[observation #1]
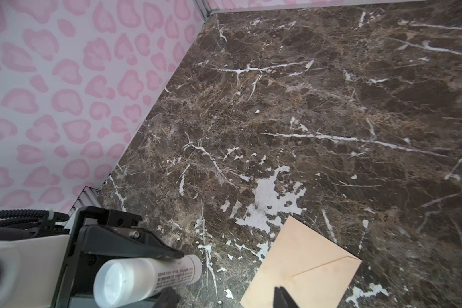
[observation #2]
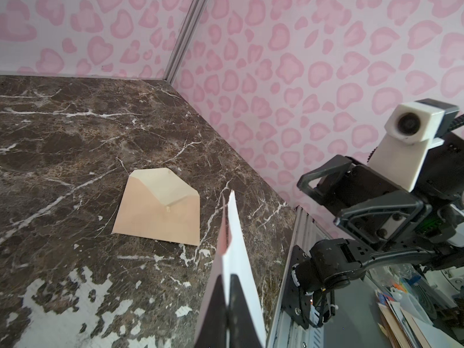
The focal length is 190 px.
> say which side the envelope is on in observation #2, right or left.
Left.
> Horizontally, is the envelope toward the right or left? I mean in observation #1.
Right.
